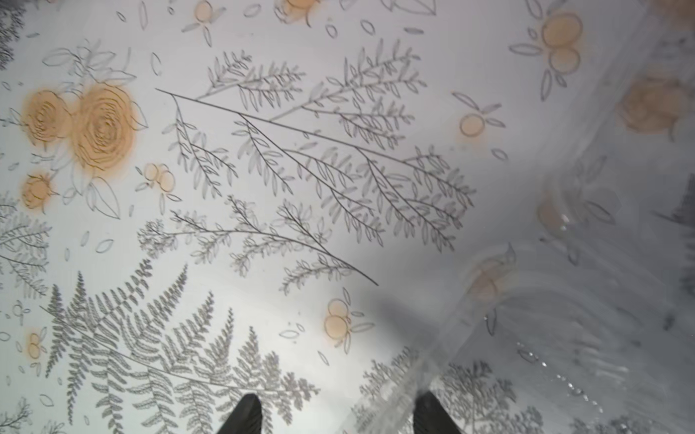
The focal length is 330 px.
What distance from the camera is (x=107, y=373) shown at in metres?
0.168

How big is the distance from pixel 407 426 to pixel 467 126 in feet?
0.328

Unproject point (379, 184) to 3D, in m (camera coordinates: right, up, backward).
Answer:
(0.013, 0.013, -0.139)

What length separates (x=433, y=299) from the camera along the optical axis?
0.134 m

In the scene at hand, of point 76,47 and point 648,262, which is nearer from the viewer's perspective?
point 648,262

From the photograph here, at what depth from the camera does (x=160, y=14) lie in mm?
161

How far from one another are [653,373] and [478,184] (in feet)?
0.274

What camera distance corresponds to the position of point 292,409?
0.147 metres

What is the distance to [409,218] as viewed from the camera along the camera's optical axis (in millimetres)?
136

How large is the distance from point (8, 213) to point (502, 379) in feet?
0.874

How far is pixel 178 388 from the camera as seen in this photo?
15.9 centimetres

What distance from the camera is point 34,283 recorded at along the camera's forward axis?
0.179 meters

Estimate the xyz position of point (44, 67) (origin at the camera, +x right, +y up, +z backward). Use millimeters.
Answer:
(-168, 77, -177)

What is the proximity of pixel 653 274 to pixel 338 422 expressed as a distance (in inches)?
5.04

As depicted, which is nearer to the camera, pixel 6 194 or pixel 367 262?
pixel 367 262

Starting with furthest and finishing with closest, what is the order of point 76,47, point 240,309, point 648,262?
1. point 76,47
2. point 240,309
3. point 648,262

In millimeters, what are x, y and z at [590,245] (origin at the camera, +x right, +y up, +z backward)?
(86, -10, -123)

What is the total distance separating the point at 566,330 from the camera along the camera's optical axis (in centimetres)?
12.5

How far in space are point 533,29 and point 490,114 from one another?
32 mm

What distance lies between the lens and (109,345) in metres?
0.168

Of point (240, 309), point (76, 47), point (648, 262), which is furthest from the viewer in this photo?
point (76, 47)

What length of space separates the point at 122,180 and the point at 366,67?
0.435 ft

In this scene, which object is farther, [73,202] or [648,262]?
[73,202]
